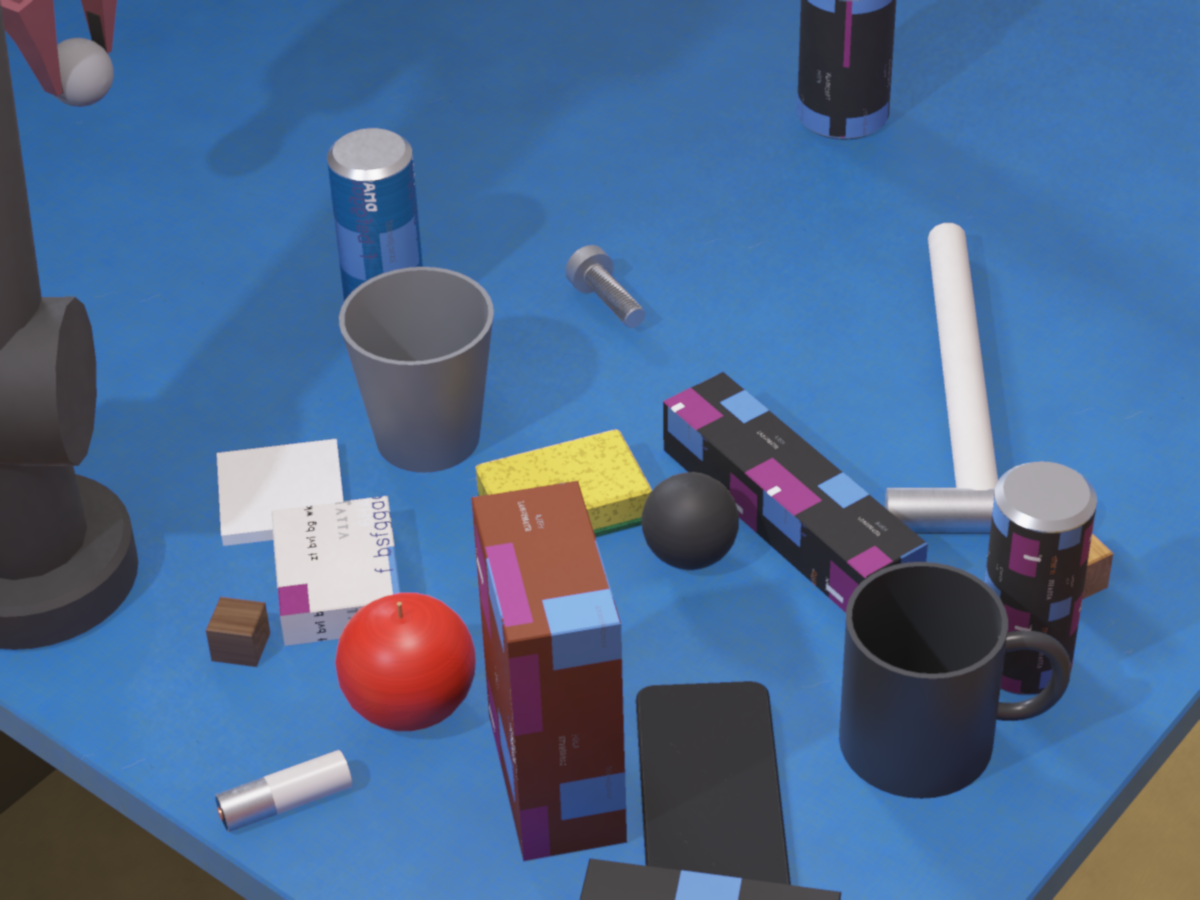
Prompt: I'm trying to tell which is farther from the camera, the can near (373,205) or the box near (552,668).
Options: the can | the box
Response: the can

Prompt: The surface at (963,73) and the ball near (690,521): which of them is farther from the lens?
Options: the surface at (963,73) | the ball near (690,521)
Response: the surface at (963,73)

Prompt: Give me the depth of the surface at (597,458).
Options: 1.49 m | 0.72 m | 1.04 m
Response: 1.49 m

Prompt: At what distance from the camera does the surface at (497,140) appear?
Options: 1.78 m | 0.87 m
Response: 1.78 m

Prompt: Work out how far the surface at (1073,489) is from the camera's viewpoint.
Options: 5.76 m | 12.09 m | 2.74 m | 1.31 m
Response: 1.31 m

Prompt: Depth of the surface at (257,896) from the viewer?
Options: 0.66 m | 1.31 m
Response: 1.31 m

Prompt: I need to know which of the surface at (771,701) and the surface at (813,5) is farther from the camera.
Options: the surface at (771,701) | the surface at (813,5)
Response: the surface at (813,5)

